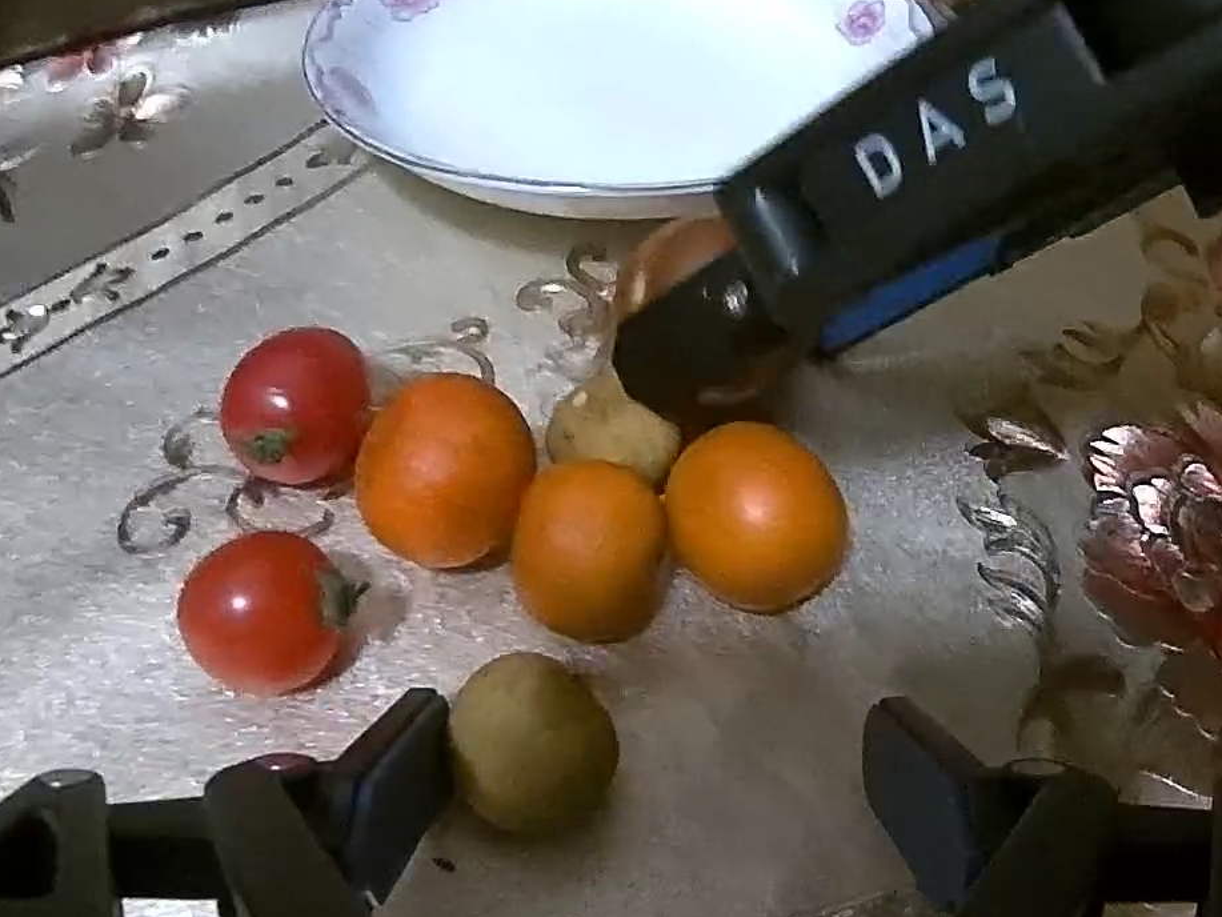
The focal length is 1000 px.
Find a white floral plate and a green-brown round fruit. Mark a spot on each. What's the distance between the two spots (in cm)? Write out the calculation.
White floral plate: at (549, 59), depth ≈ 28.9 cm
Green-brown round fruit: at (533, 745), depth ≈ 14.2 cm
Difference across the image ≈ 17.1 cm
Depth difference = 28.9 − 14.2 = 14.7 cm
Total distance = √(difference across the image² + depth difference²) = √(17.1² + 14.7²) = 22.5 cm
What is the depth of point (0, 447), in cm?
19.6
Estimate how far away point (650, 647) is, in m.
0.177
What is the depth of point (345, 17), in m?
0.264
